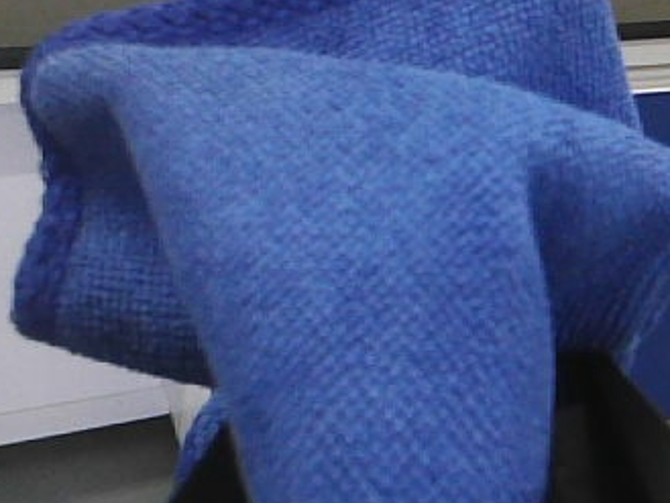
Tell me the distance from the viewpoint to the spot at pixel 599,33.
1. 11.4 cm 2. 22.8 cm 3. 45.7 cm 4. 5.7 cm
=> 1
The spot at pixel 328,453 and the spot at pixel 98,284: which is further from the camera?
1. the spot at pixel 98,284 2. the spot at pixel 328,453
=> 1
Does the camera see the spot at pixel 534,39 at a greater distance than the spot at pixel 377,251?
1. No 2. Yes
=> 2
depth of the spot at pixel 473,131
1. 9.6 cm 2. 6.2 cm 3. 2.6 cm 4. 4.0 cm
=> 1
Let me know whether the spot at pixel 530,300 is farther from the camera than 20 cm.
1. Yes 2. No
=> 2
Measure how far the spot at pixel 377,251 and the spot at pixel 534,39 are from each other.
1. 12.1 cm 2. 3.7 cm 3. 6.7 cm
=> 2
